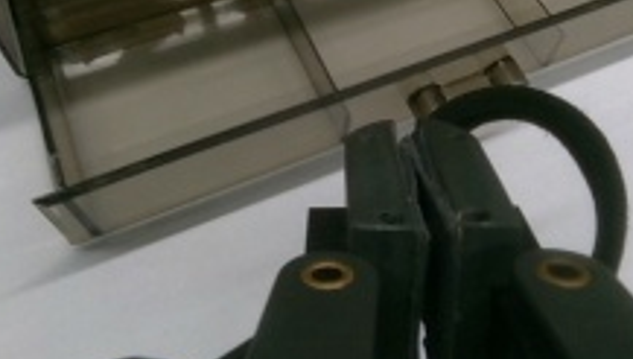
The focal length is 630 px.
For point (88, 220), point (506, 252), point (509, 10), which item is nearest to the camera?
point (506, 252)

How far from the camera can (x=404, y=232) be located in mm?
78

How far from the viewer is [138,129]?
0.615 feet

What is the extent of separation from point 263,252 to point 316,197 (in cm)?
2.2

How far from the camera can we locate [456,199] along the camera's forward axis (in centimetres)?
8.2

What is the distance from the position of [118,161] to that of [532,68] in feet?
0.42

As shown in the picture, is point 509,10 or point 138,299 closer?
point 138,299

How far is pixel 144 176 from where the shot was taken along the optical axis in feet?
0.49

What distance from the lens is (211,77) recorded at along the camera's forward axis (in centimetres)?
19.6

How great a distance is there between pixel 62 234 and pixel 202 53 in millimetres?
72

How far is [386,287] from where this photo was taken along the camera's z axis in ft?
0.26

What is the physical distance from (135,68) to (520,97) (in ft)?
0.41

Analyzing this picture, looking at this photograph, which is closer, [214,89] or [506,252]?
[506,252]

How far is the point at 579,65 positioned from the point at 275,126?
4.46 inches

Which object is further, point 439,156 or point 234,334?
point 234,334

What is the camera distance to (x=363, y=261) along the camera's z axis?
0.244 ft

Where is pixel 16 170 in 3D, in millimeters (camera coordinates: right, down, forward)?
(-85, -3, 181)

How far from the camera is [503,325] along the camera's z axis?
78mm

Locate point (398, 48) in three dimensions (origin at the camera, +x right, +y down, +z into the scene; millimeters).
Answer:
(27, -43, 204)

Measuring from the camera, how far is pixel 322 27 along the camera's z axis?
206 millimetres

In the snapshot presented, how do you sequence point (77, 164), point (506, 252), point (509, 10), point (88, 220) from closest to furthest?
point (506, 252)
point (88, 220)
point (77, 164)
point (509, 10)

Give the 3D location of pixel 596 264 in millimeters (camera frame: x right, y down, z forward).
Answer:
(33, 10, 73)

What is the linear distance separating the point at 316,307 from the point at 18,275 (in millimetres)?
128
